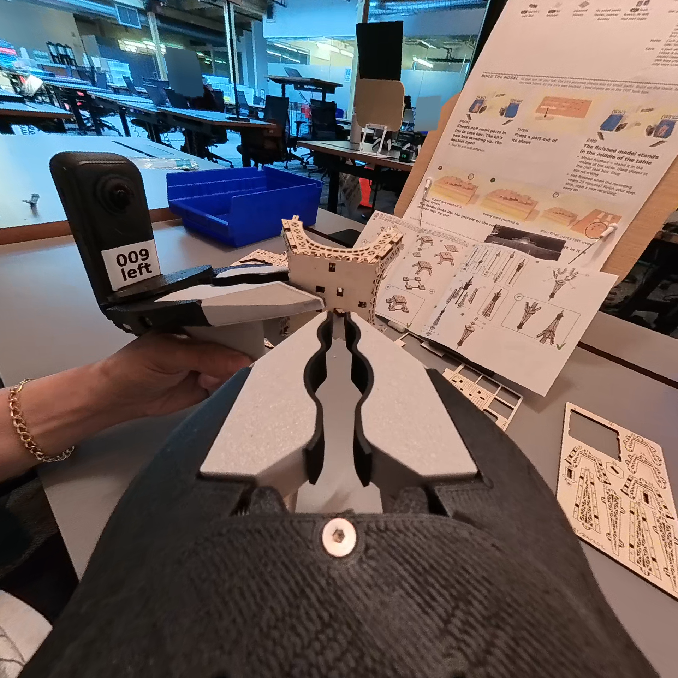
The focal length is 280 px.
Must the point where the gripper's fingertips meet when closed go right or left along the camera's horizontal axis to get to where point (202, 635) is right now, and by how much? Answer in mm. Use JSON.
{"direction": "left", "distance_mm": 19}

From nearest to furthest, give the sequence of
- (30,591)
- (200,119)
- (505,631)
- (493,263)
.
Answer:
(505,631), (30,591), (493,263), (200,119)

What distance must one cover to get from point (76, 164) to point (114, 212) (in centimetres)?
2.9

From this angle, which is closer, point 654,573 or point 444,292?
point 654,573

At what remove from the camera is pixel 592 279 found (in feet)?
1.111

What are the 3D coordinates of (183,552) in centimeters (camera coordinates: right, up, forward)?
(-2.6, -3.6, 4.7)

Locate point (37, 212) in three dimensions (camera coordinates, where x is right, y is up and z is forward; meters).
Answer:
(-0.602, 0.254, 0.568)

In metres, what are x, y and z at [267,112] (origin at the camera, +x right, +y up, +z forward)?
(-0.918, 2.914, 3.654)

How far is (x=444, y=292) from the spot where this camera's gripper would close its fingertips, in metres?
0.317

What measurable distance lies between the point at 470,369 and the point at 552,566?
1.168ft

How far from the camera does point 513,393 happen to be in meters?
0.351

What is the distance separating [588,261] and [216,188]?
0.760 meters

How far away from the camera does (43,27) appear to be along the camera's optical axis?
4405 mm

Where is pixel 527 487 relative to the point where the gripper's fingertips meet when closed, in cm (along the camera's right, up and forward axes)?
(4.1, -4.6, -9.1)

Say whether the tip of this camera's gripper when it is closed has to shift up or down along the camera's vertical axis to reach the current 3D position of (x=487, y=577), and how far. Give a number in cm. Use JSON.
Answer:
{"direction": "down", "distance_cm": 5.2}

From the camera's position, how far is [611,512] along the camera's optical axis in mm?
248

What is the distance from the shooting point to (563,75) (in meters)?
0.390

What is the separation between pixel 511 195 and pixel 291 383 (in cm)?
48.4

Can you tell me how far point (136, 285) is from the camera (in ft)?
0.687

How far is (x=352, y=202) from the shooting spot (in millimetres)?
2823

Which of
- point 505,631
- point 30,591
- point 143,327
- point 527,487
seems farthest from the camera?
point 30,591

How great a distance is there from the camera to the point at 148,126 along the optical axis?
159.59 inches

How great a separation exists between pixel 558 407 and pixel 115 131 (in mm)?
6481

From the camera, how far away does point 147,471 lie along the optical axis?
64mm

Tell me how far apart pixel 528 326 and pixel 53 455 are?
19.14 inches

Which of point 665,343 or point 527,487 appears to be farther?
point 665,343

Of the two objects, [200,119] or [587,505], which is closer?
[587,505]
